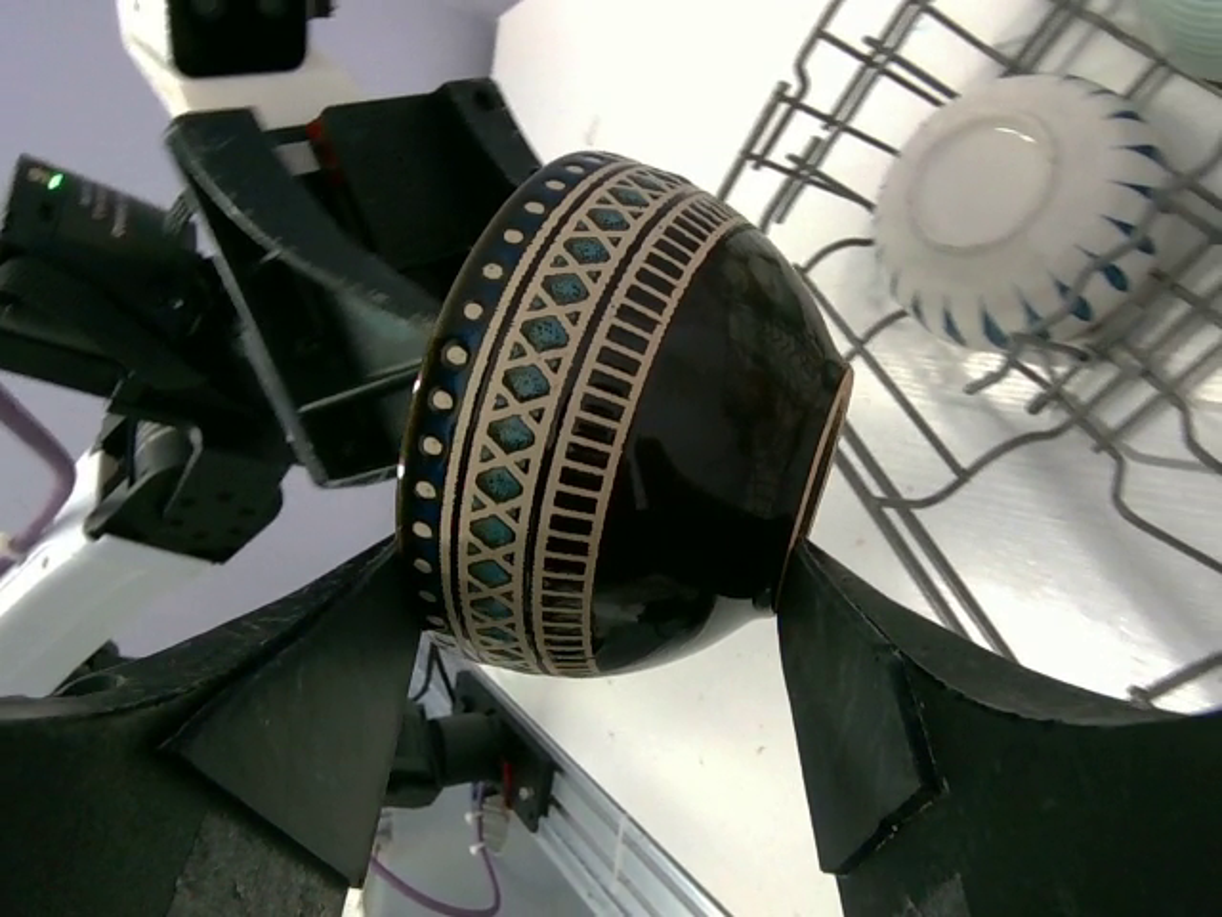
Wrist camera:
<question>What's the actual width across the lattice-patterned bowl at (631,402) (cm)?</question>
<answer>7.2 centimeters.</answer>
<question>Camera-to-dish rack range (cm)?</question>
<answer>32.3 centimeters.</answer>
